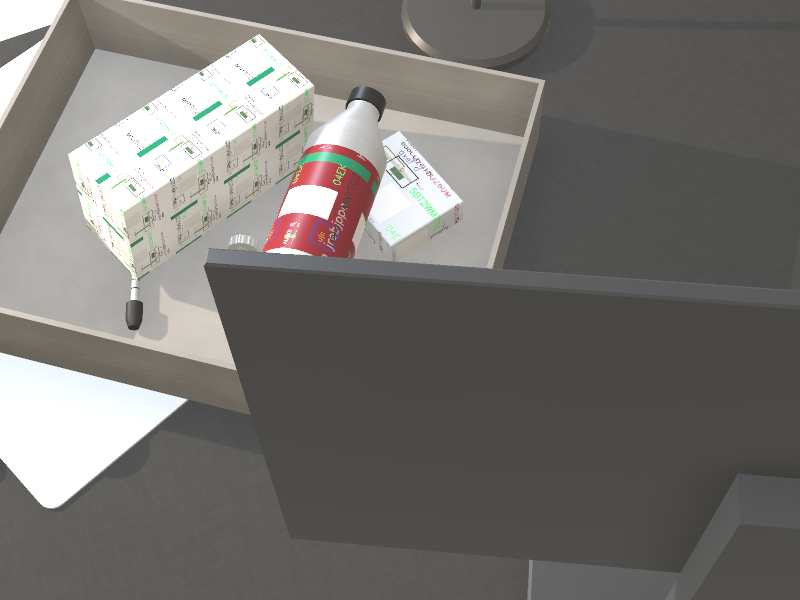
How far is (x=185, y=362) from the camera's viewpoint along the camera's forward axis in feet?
2.820

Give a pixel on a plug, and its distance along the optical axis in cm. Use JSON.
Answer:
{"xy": [134, 307], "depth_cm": 94.1}

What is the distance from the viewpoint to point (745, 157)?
3.337 feet

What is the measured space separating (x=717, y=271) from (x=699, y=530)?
34.5 centimetres

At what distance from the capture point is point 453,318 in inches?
19.06

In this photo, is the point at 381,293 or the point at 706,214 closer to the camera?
the point at 381,293

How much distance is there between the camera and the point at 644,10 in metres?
1.098

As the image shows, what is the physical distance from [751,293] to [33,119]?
710 millimetres

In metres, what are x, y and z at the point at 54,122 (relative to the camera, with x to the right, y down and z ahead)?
(-0.291, -0.149, 1.041)

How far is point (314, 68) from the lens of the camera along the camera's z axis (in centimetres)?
102.4

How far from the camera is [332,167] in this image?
903 mm

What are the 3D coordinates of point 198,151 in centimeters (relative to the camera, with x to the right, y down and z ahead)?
(-14.6, -10.8, 89.7)

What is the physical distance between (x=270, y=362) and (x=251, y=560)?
14.30 inches

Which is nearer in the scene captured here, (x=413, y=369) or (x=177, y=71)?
(x=413, y=369)

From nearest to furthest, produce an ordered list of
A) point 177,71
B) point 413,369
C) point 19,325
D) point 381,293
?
point 381,293 < point 413,369 < point 19,325 < point 177,71

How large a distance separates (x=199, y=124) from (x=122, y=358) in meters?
0.180

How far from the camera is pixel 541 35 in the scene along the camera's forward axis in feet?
3.504

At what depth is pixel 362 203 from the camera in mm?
907
